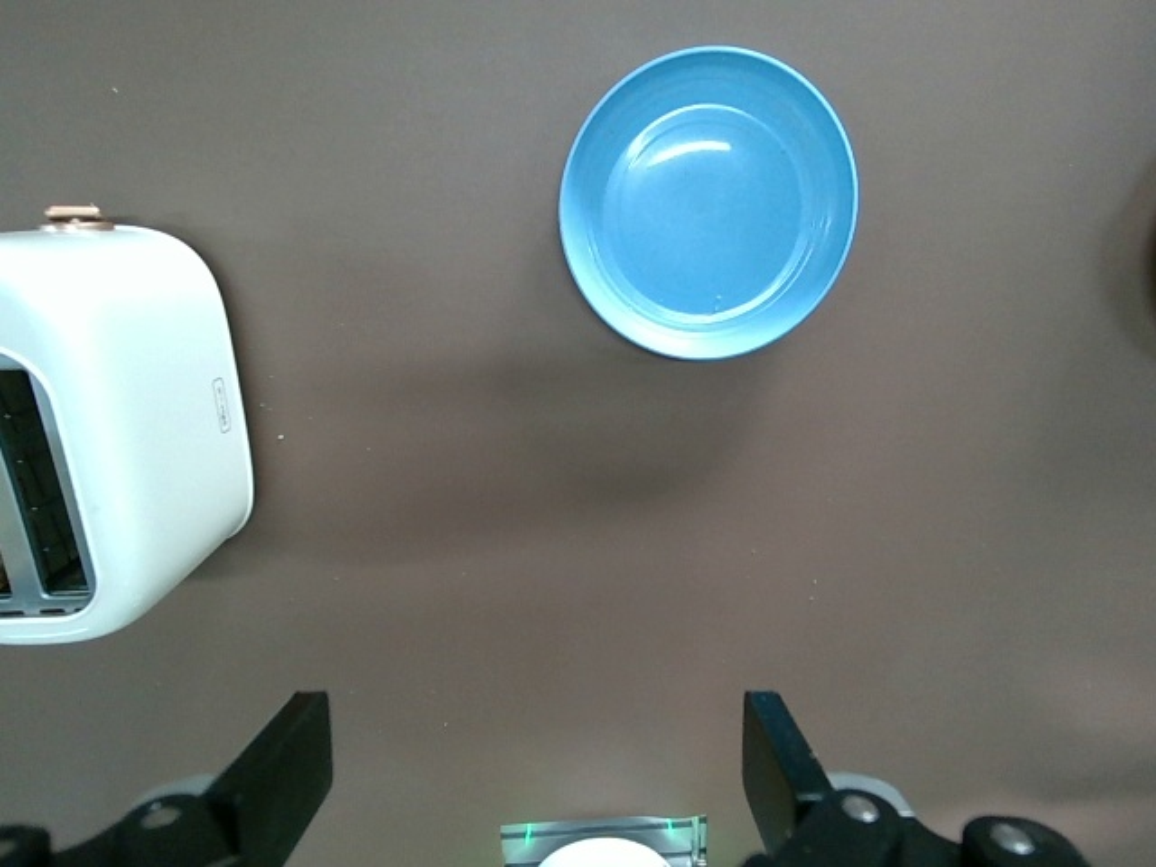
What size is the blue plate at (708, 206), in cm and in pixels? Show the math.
Actual span ≈ 19.8 cm
Opposite edges: (708, 47), (708, 358)
Span in the image = 358 - 47 = 311 px
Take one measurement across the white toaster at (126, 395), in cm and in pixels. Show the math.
Actual span ≈ 24.1 cm
Opposite edges: (126, 226), (126, 622)
Span in the image = 622 - 226 = 396 px
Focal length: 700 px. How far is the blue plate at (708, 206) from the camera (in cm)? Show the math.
Depth = focal length · actual span / span in the image = 700 · 19.8 / 311 = 44.6 cm
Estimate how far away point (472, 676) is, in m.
0.60
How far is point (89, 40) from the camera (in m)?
0.44
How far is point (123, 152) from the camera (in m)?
0.46
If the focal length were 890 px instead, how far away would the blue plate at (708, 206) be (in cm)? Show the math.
Depth = focal length · actual span / span in the image = 890 · 19.8 / 311 = 56.7 cm
